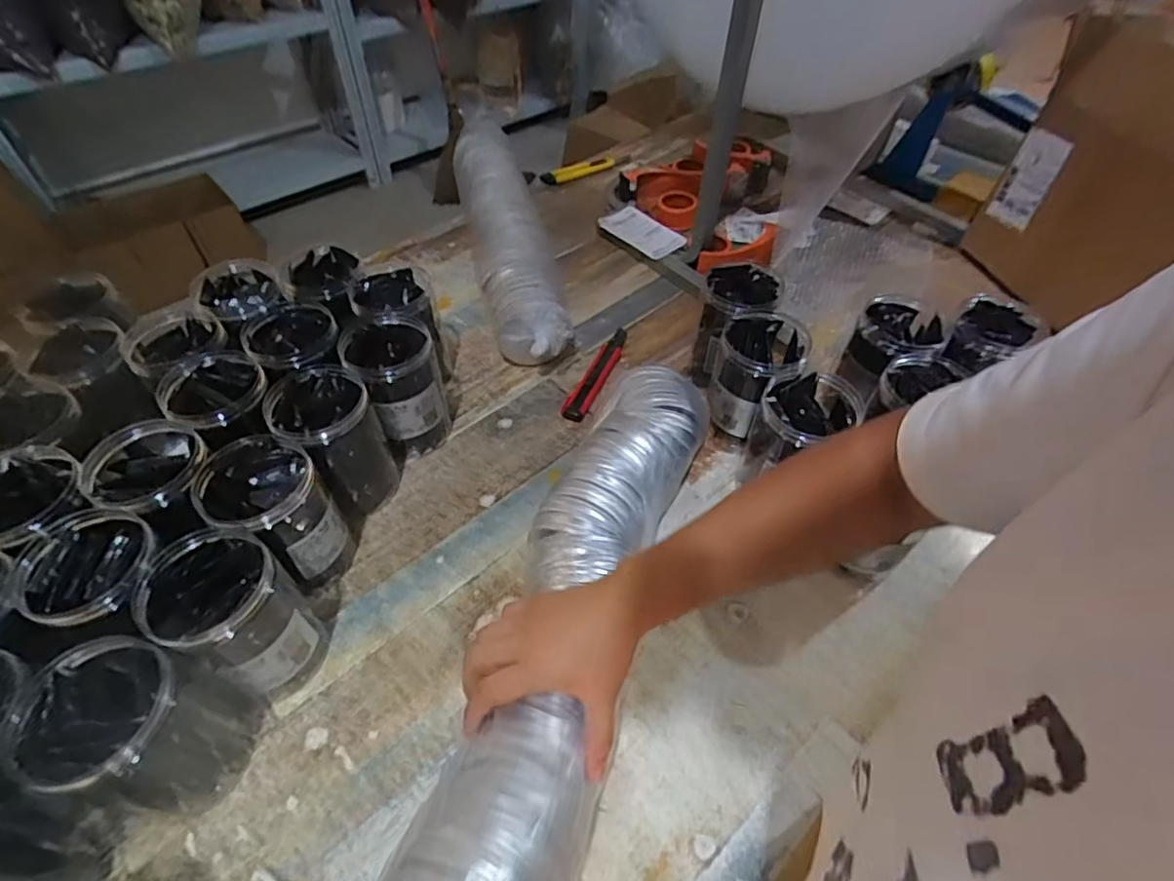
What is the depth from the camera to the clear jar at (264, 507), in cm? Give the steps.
Edges: (209, 458), (355, 552)
Physical size across the view: about 16.8 cm
Size in pixels = sqrt((355 - 209)^2 + (552 - 458)^2) = 174 px
Focal length: about 590 px
Depth = focal length * physical size / size in pixels = 590 * 16.8 / 174 = 57.0 cm
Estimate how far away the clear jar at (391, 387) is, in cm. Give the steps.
Edges: (359, 319), (435, 448)
Physical size across the view: about 17.5 cm
Size in pixels = sqrt((435 - 359)^2 + (448 - 319)^2) = 150 px
Depth = focal length * physical size / size in pixels = 590 * 17.5 / 150 = 68.8 cm
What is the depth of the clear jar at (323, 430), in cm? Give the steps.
Edges: (278, 381), (396, 491)
Physical size across the view: about 17.3 cm
Size in pixels = sqrt((396 - 278)^2 + (491 - 381)^2) = 161 px
Depth = focal length * physical size / size in pixels = 590 * 17.3 / 161 = 63.4 cm
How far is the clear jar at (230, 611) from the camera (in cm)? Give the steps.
Edges: (150, 567), (326, 650)
Physical size across the view: about 16.8 cm
Size in pixels = sqrt((326 - 150)^2 + (650 - 567)^2) = 195 px
Depth = focal length * physical size / size in pixels = 590 * 16.8 / 195 = 50.8 cm
